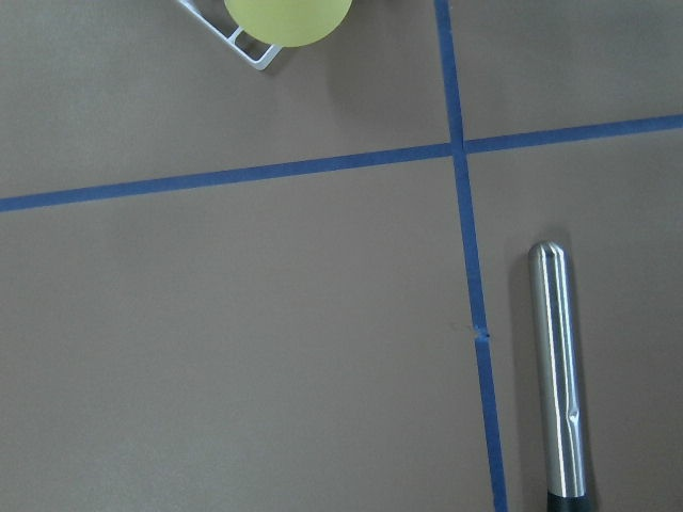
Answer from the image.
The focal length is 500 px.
Tell me the distance from the viewpoint to the spot at (x=97, y=468). Give it in centimetres. Reply in plain English.

The depth is 37.1 cm.

What distance separates the spot at (x=662, y=101) from the camera? Give it in centimetres. Reply in plain English.

Roughly 35.1 cm.

The spot at (x=97, y=468) from the spot at (x=6, y=361), distance? Give it in centimetres. Reply in plain English.

approx 10.6 cm

Let me know whether the spot at (x=608, y=357) is farther from the camera than 20 cm.

yes

Could you estimate how far the spot at (x=310, y=398) is from the camera? Give it in centimetres. Reply in plain English.

36.4 cm.

Has the spot at (x=308, y=190) got more than 20 cm of space between it and the camera?

yes

